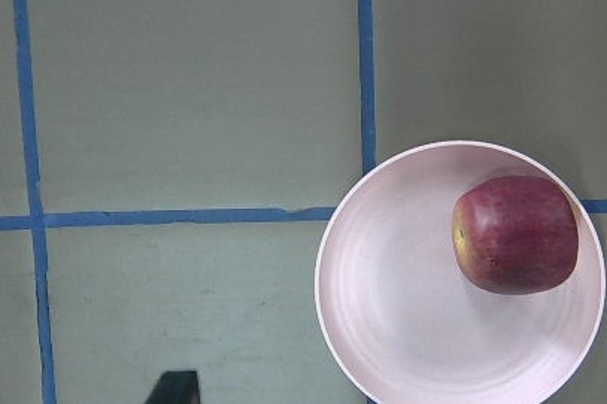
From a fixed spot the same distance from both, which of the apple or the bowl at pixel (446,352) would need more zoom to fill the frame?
the apple
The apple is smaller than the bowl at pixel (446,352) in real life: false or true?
true
